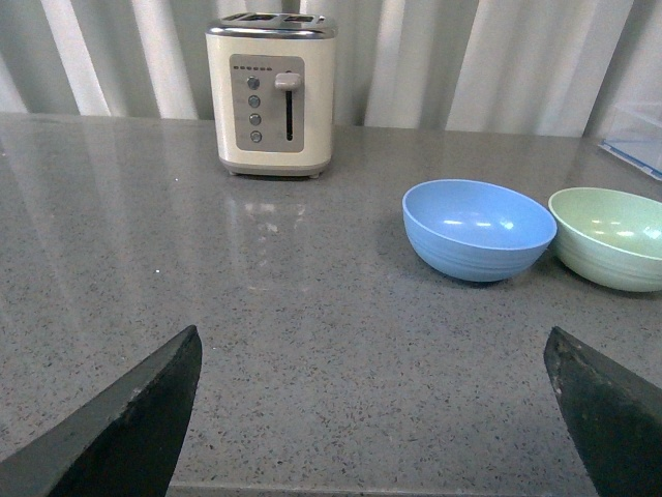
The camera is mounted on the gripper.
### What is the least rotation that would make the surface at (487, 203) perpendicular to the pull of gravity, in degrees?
73

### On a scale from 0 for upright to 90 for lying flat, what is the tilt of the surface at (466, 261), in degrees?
17

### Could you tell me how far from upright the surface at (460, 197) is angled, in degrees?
18

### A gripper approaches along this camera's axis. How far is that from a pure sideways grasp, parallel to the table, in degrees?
31

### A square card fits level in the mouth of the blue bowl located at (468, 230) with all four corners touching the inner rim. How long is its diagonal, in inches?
5.0

